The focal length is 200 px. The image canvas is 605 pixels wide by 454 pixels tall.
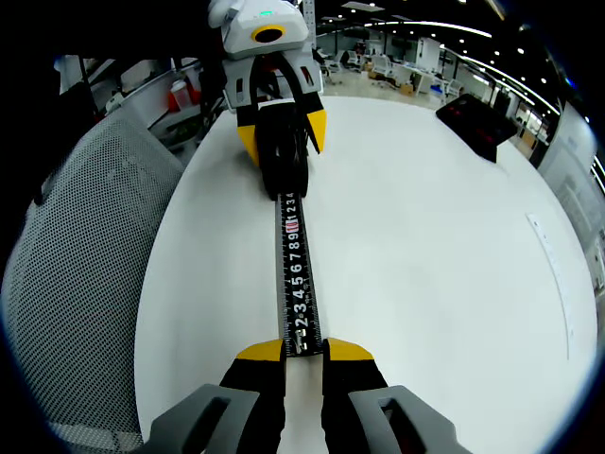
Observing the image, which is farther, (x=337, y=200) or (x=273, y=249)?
(x=337, y=200)

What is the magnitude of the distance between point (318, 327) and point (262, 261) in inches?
2.74

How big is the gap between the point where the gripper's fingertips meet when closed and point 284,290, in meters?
0.034

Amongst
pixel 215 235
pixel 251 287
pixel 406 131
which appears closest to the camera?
pixel 251 287

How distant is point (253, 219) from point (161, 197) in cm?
16.4

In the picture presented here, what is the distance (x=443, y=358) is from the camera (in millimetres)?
106

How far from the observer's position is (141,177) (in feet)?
0.641

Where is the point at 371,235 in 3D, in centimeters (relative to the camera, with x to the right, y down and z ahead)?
(6.0, -0.5, 17.0)

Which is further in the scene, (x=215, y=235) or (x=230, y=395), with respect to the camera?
(x=215, y=235)

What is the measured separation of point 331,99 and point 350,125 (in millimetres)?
202

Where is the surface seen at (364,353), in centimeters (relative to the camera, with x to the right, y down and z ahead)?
(2.9, 5.4, 8.2)

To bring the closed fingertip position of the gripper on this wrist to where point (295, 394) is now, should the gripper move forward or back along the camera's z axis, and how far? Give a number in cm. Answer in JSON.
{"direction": "back", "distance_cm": 2.2}

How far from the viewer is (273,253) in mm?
162

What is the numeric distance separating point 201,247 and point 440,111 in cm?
64.7

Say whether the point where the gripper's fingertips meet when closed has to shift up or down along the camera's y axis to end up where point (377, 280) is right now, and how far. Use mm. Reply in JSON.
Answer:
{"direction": "up", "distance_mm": 31}

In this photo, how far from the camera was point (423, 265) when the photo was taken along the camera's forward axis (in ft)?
0.495

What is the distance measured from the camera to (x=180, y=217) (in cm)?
19.1

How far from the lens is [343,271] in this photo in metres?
0.152

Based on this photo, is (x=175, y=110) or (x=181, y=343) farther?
(x=175, y=110)

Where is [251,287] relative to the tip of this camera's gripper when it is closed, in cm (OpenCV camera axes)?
(-4.4, -2.6, 2.2)

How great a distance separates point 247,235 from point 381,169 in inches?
6.80

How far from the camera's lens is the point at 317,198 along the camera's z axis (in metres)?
0.195

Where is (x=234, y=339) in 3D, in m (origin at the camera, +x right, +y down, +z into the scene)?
(-0.049, 0.070, 0.125)

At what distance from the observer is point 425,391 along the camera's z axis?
3.73 inches

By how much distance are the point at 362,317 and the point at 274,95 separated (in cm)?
112.3

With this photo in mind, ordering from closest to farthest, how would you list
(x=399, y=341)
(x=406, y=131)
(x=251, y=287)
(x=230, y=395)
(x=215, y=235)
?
(x=230, y=395) → (x=399, y=341) → (x=251, y=287) → (x=215, y=235) → (x=406, y=131)

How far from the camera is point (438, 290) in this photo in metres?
0.137
